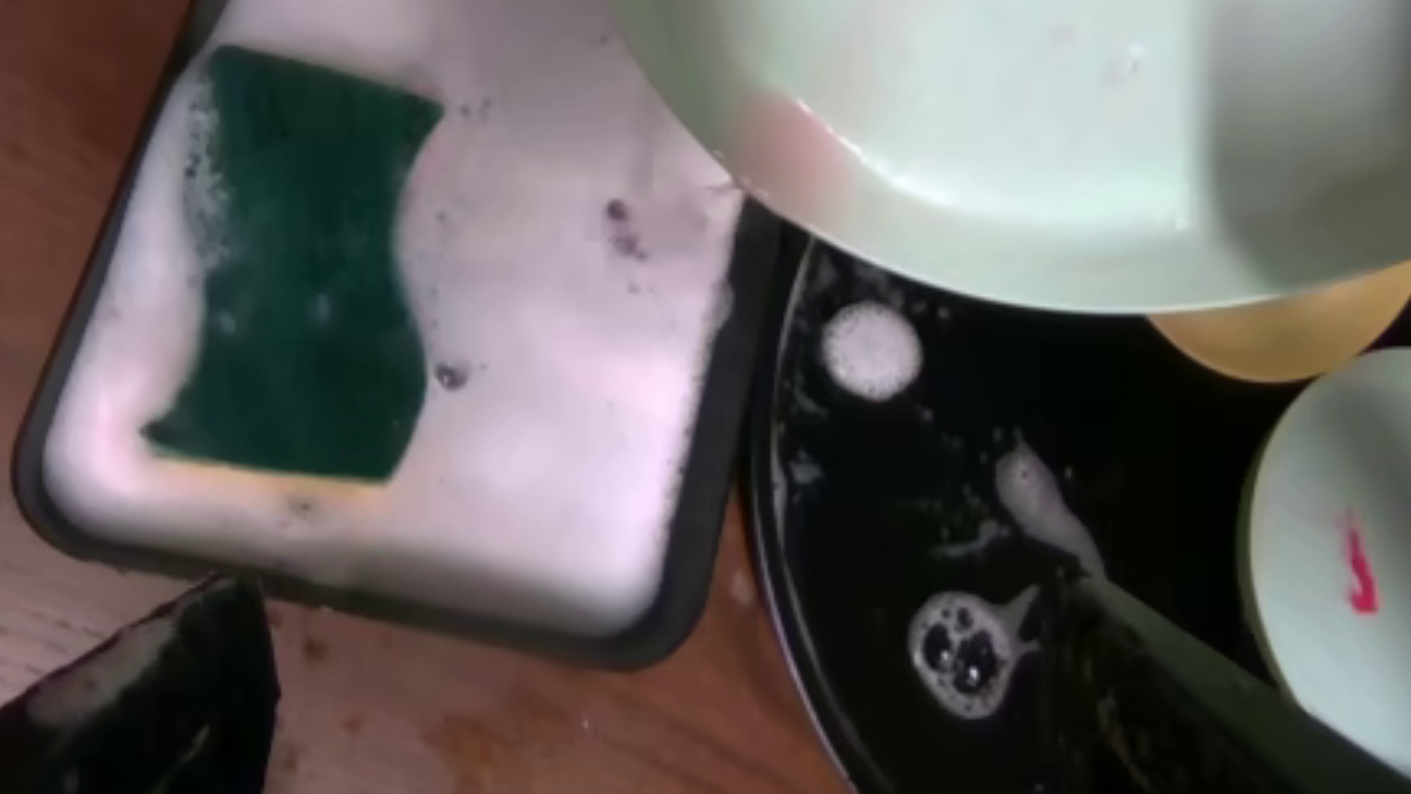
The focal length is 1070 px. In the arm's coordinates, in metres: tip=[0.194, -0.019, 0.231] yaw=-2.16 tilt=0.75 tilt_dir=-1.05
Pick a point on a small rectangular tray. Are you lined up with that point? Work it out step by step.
Small rectangular tray: at (99, 481)
Spot straight below the gripper: (349, 516)
Offset right in the picture ≈ -0.065 m
Offset up in the picture ≈ 0.009 m
Picture right, in the arm's axes = (cos(yaw), sin(yaw)) = (cos(-2.16), sin(-2.16)) = (-0.556, -0.831)
Picture up, in the arm's axes = (-sin(yaw), cos(yaw)) = (0.831, -0.556)
Move = offset right · picture right + offset up · picture up = -0.065 · (-0.556, -0.831) + 0.009 · (0.831, -0.556) = (0.044, 0.049) m
Goal = tip + move = (0.194, -0.019) + (0.044, 0.049) = (0.238, 0.030) m
Distance to move = √(0.044² + 0.049²) = 0.066 m
Lined up (within 0.02 m)? 0.066 ≥ 0.02, so no
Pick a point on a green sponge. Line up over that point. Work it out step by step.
Green sponge: at (305, 256)
Spot straight below the gripper: (349, 516)
Offset right in the picture ≈ -0.019 m
Offset up in the picture ≈ 0.072 m
Picture right, in the arm's axes = (cos(yaw), sin(yaw)) = (cos(-2.16), sin(-2.16)) = (-0.556, -0.831)
Picture up, in the arm's axes = (-sin(yaw), cos(yaw)) = (0.831, -0.556)
Move = offset right · picture right + offset up · picture up = -0.019 · (-0.556, -0.831) + 0.072 · (0.831, -0.556) = (0.070, -0.024) m
Goal = tip + move = (0.194, -0.019) + (0.070, -0.024) = (0.264, -0.043) m
Distance to move = √(0.070² + (-0.024)²) = 0.074 m
Lined up before the move (within 0.02 m)? 0.074 ≥ 0.02, so no
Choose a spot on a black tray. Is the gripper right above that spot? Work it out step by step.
Black tray: at (919, 521)
Spot straight below the gripper: (349, 516)
Offset right in the picture ≈ 0.200 m
Offset up in the picture ≈ -0.002 m
Picture right, in the arm's axes = (cos(yaw), sin(yaw)) = (cos(-2.16), sin(-2.16)) = (-0.556, -0.831)
Picture up, in the arm's axes = (-sin(yaw), cos(yaw)) = (0.831, -0.556)
Move = offset right · picture right + offset up · picture up = 0.200 · (-0.556, -0.831) + (-0.002) · (0.831, -0.556) = (-0.113, -0.165) m
Goal = tip + move = (0.194, -0.019) + (-0.113, -0.165) = (0.081, -0.184) m
Distance to move = √((-0.113)² + (-0.165)²) = 0.200 m
Lined up (within 0.02 m)? 0.200 ≥ 0.02, so no
